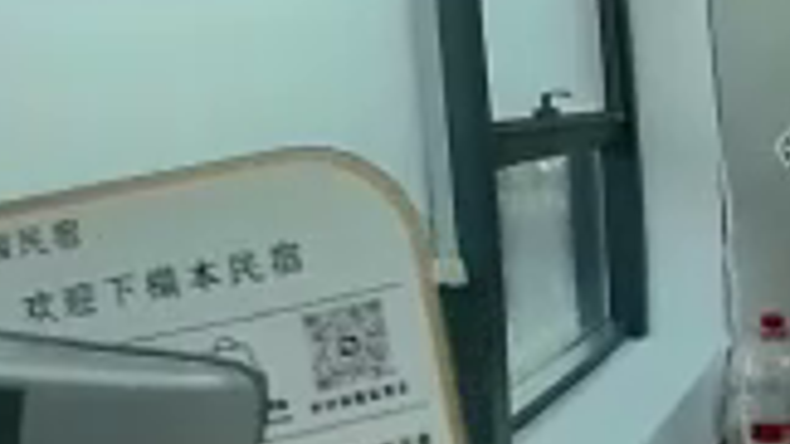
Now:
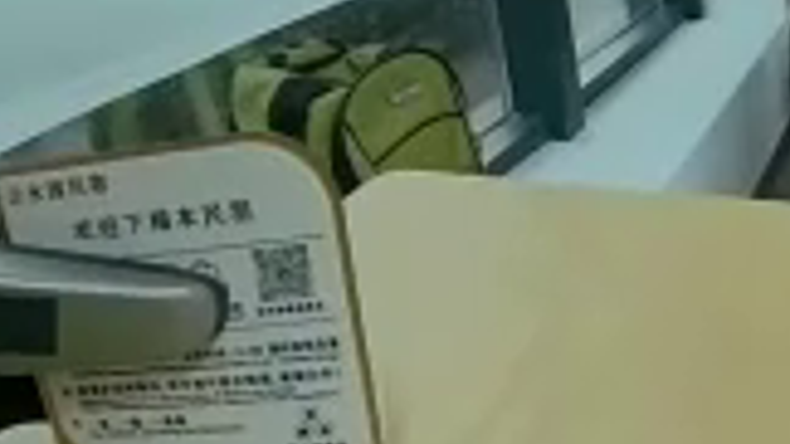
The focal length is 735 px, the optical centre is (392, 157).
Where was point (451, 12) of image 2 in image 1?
hidden
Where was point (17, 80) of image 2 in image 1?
hidden
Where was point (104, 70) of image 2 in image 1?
hidden
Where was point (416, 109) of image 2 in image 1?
out of view
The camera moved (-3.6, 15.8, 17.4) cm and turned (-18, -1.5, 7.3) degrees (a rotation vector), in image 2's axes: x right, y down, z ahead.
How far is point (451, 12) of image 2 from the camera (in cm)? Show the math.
In image 1: hidden, so can't triangulate
Depth ≈ 129.4 cm
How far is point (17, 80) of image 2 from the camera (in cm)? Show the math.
In image 1: hidden, so can't triangulate
Depth ≈ 69.8 cm
